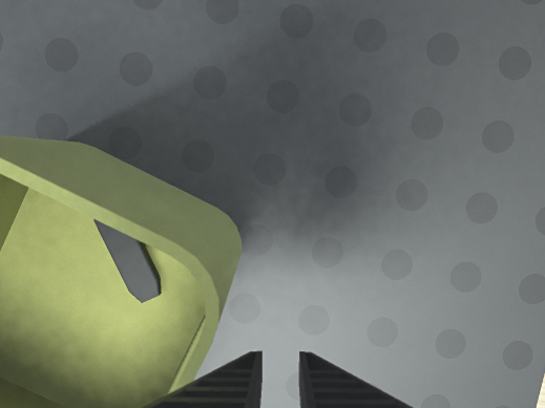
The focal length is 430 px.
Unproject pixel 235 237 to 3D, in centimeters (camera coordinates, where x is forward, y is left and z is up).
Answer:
(15.8, 1.3, -1.2)

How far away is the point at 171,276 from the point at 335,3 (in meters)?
0.12

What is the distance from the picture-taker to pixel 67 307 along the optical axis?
0.559 ft

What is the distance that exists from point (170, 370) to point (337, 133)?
11.4 cm

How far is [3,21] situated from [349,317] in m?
0.17

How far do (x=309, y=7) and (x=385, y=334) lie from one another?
0.13m

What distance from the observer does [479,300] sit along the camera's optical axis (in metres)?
0.17

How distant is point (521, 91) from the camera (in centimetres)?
16.5

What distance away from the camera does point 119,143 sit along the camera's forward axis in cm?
16.7

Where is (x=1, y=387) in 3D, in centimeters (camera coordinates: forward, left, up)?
(16.9, 10.4, -7.1)

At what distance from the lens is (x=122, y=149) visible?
0.17m

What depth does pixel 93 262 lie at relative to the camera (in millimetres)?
169

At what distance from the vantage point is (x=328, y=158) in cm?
16.8

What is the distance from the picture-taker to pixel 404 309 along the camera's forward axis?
0.570 feet
